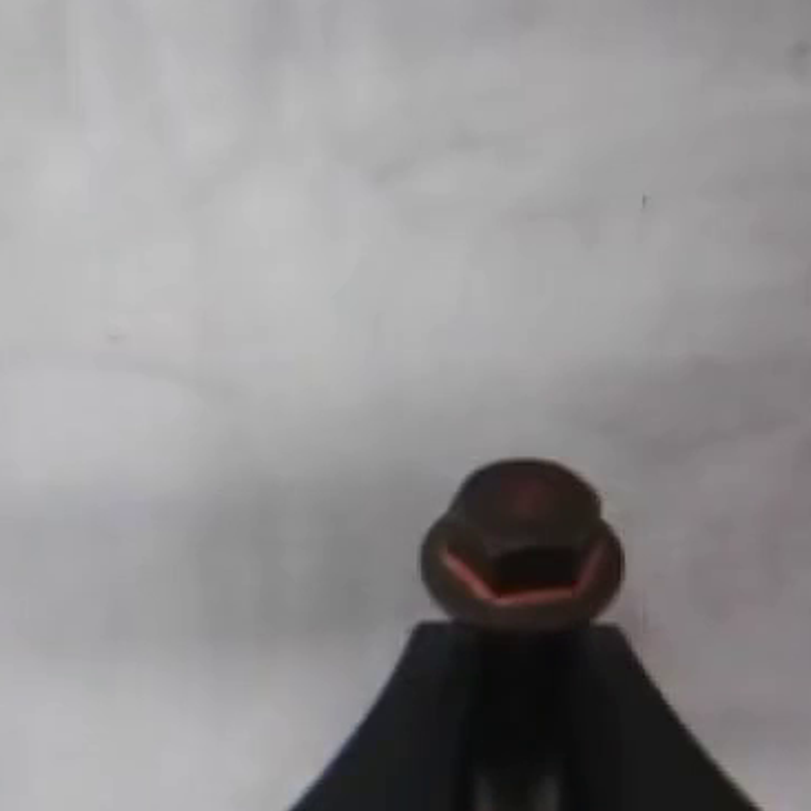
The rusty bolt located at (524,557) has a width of 19 millimetres.
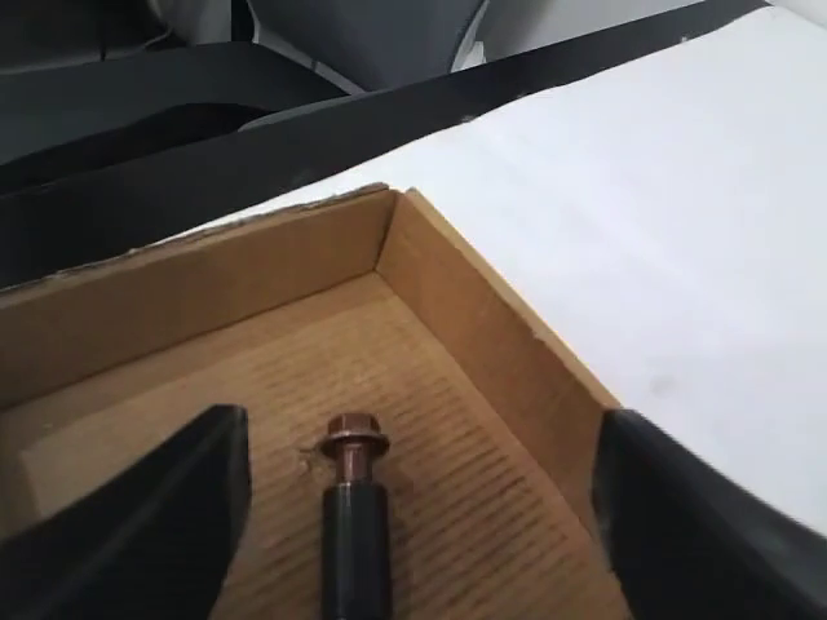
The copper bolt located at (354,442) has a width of 17 millimetres.
